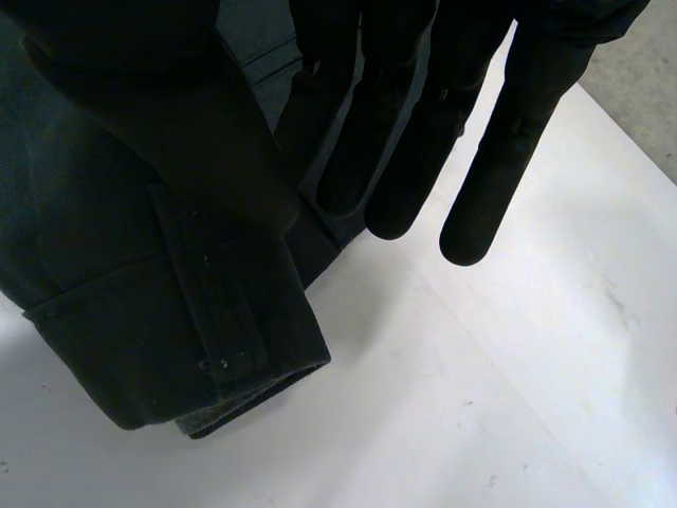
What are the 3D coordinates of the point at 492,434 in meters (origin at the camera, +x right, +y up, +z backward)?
(0.080, -0.093, -0.209)

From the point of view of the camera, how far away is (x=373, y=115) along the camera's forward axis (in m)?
0.135

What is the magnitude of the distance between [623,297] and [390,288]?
0.234 metres

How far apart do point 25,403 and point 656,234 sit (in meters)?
0.541

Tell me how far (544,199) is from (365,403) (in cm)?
25.6

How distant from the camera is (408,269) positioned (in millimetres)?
232

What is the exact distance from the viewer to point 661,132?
1.863 feet

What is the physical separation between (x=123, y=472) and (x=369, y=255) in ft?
0.469

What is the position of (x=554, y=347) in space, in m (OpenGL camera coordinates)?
(0.139, -0.061, -0.261)

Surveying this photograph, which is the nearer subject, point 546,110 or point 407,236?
point 546,110

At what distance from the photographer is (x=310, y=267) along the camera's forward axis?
7.96 inches

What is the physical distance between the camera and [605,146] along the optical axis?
0.509 meters

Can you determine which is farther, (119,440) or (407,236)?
(407,236)

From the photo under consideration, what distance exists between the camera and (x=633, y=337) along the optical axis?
1.026 ft

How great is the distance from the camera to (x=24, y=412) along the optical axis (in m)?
0.126

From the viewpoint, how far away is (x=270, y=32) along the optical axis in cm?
24.3

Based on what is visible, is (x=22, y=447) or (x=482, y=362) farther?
(x=482, y=362)

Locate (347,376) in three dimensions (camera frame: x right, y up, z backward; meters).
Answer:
(0.006, -0.056, -0.185)

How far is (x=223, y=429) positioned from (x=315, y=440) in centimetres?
3.7

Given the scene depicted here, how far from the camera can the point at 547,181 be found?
0.369 meters

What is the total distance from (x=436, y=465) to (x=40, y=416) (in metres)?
0.156

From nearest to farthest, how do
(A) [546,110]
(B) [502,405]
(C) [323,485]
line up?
(A) [546,110], (C) [323,485], (B) [502,405]

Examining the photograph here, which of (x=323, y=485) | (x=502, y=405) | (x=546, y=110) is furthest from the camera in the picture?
(x=502, y=405)
